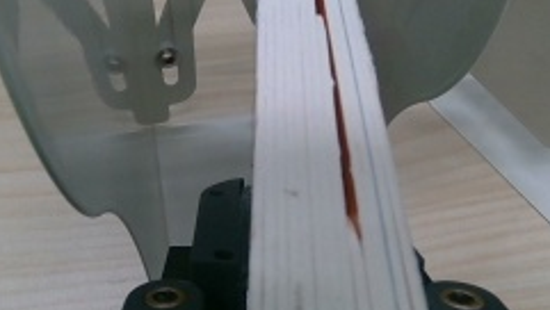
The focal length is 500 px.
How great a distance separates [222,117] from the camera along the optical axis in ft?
0.781

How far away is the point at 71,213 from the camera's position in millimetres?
199

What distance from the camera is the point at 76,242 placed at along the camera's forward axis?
0.620 feet

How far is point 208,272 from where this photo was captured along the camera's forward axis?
0.081m

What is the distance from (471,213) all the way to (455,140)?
1.66 inches

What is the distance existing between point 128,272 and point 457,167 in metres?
0.150

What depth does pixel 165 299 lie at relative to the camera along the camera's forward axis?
74mm

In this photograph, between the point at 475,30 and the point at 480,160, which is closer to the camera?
the point at 475,30

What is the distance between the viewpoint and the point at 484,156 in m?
0.234

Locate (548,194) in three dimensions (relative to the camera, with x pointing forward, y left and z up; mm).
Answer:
(221, -118, -18)

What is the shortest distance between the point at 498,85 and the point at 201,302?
0.200 meters

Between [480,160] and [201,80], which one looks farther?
[201,80]

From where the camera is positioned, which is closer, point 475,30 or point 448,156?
point 475,30

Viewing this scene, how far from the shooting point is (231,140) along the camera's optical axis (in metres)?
0.229

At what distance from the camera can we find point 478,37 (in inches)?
3.53

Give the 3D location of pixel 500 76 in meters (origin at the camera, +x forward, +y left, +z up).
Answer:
(0.228, -0.099, 0.034)

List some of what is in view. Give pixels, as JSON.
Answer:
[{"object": "thin white book", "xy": [329, 208]}]

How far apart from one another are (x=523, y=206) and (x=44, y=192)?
0.204 m
